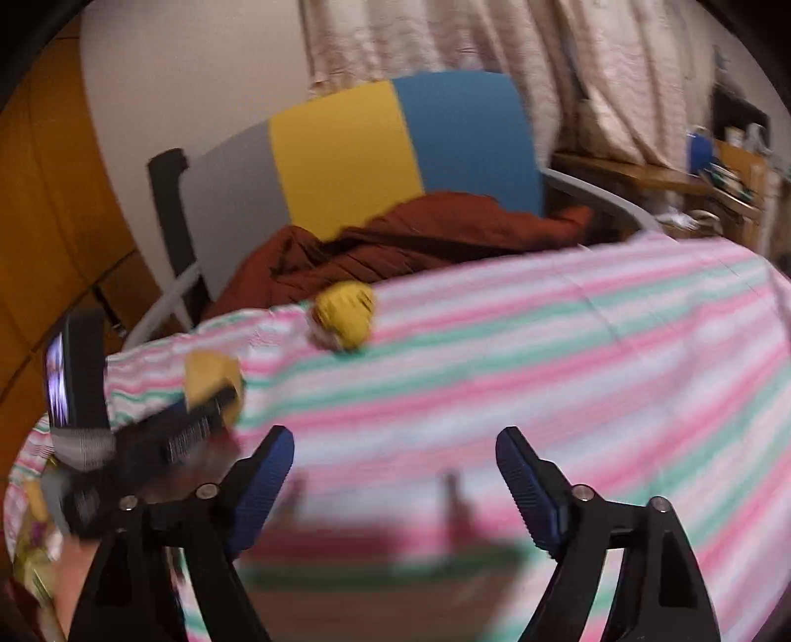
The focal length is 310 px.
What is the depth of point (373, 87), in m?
0.628
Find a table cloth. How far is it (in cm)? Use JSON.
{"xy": [544, 356], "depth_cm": 21.4}
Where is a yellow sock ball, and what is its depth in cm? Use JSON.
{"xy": [345, 316], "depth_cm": 24.3}
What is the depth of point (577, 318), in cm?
23.5
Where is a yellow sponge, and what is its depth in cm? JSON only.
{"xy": [210, 376], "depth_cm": 22.6}
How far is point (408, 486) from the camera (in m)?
0.163
